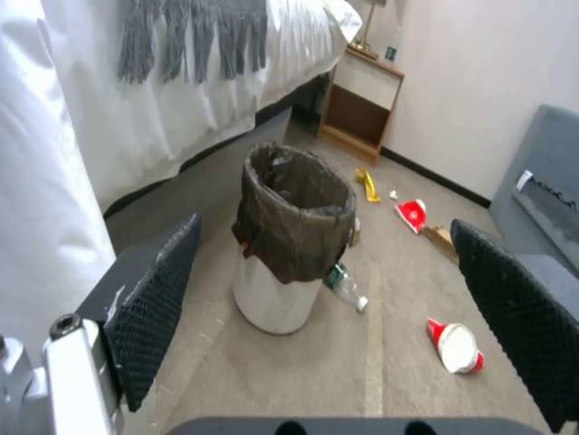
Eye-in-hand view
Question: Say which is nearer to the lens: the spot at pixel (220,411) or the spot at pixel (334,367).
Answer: spot at pixel (220,411)

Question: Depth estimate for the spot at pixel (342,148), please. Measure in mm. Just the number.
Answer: 1825

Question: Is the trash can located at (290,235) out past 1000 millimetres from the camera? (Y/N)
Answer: N.

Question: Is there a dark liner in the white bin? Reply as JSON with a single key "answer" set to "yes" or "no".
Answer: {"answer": "yes"}

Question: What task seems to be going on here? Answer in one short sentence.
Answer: Litter on the bedroom floor is being cleaned up.

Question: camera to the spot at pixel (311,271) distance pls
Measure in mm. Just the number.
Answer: 589

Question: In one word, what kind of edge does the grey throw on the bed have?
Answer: Fringed

